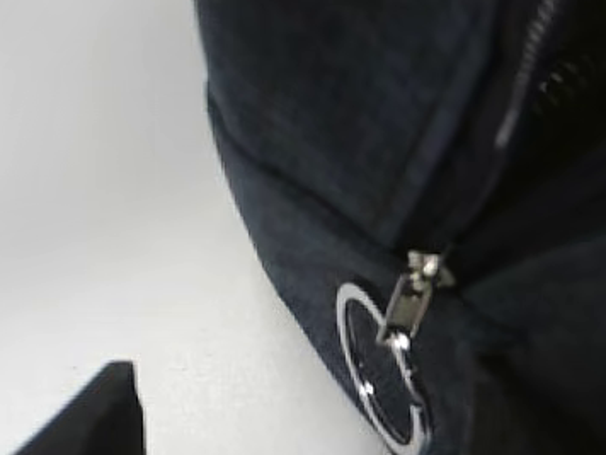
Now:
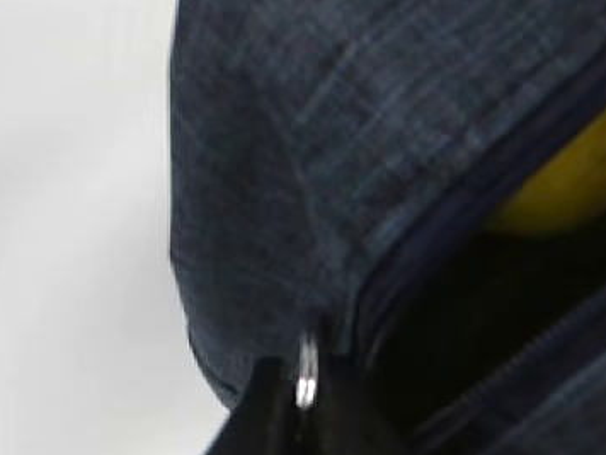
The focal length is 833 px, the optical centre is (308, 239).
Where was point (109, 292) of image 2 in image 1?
[109, 62]
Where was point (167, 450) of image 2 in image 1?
[149, 267]
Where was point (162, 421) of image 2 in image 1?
[149, 231]
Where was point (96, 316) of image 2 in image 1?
[87, 88]
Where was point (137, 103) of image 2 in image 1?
out of view
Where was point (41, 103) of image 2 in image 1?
out of view
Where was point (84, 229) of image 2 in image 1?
out of view
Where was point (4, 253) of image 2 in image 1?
out of view
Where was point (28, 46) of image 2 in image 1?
out of view
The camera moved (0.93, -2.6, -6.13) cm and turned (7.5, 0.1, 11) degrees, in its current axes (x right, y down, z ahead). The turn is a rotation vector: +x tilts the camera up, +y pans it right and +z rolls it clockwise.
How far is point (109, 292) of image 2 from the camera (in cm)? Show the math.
Match in image 1: (109, 62)
Lens distortion: small
Without the rotation = (109, 62) rotated by (-7.5, -0.1, -11) degrees = (91, 213)
Disparity in y = 213 − 292 = -79 px
Pixels from centre = 213 − 239 = -26 px
Depth = (focal length × move down − pixels from centre × move ahead) / disparity = (833 × (-2.6) − (-26) × (-6.13)) / (-79) = (-2165.8 − 159.38) / (-79) = -2325.18 / (-79) = 29.4 cm
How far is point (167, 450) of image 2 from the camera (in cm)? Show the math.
Match in image 1: (149, 267)
Lens distortion: small
Without the rotation = (149, 267) rotated by (-7.5, -0.1, -11) degrees = (164, 407)
Disparity in y = 407 − 450 = -43 px
Pixels from centre = 407 − 239 = 168 px
Depth = (focal length × move down − pixels from centre × move ahead) / disparity = (833 × (-2.6) − 168 × (-6.13)) / (-43) = (-2165.8 − (-1029.84)) / (-43) = -1135.96 / (-43) = 26.4 cm
